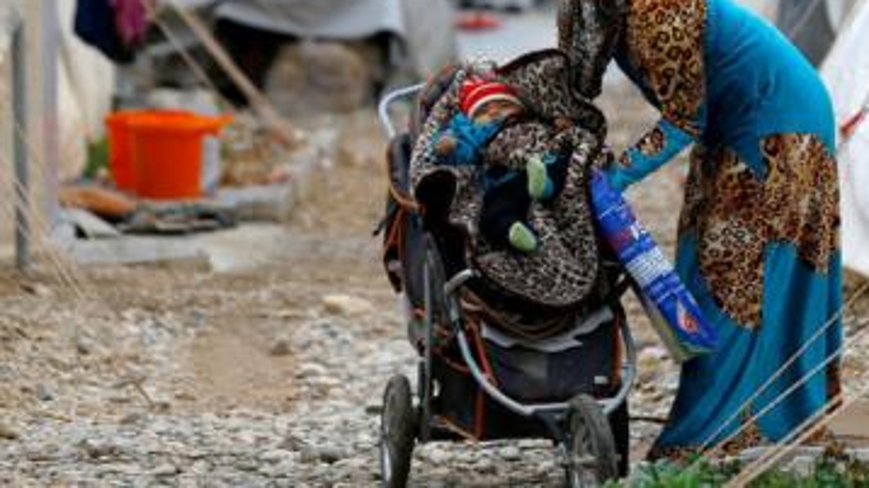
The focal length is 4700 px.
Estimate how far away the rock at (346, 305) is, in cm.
1976.6
